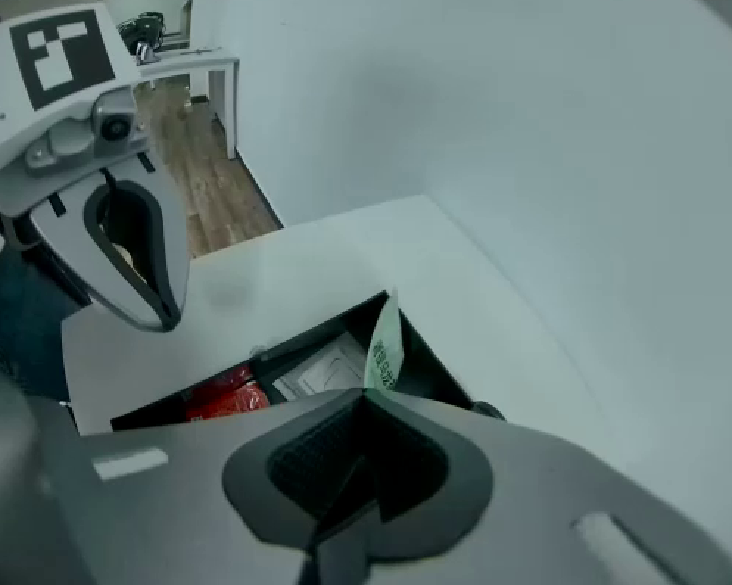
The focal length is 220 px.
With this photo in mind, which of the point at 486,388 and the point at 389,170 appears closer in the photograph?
the point at 486,388

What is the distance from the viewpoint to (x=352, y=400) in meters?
0.098

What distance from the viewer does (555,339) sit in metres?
0.340

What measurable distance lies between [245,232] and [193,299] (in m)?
1.149

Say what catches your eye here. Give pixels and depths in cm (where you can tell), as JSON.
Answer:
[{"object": "red packet", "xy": [221, 392], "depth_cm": 15.6}, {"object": "white packet", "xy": [315, 367], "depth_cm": 19.6}, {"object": "green packet", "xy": [383, 345]}]

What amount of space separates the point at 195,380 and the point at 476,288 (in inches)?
15.01

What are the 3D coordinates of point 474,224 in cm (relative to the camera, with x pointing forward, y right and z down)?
(39.0, 21.0, -12.9)

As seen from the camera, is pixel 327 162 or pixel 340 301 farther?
pixel 327 162

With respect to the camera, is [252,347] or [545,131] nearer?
[252,347]

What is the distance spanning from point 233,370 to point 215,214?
55.80 inches

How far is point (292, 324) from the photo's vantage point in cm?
22.1

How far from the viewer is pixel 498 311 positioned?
32.5cm

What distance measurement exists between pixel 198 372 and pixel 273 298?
0.103m

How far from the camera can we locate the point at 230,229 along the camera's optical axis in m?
1.144

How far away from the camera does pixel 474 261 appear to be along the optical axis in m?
0.369

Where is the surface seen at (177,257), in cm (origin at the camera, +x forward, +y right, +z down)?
(11.4, -11.8, -2.1)

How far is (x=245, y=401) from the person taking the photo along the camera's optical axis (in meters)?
0.164

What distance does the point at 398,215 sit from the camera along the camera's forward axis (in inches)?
14.49
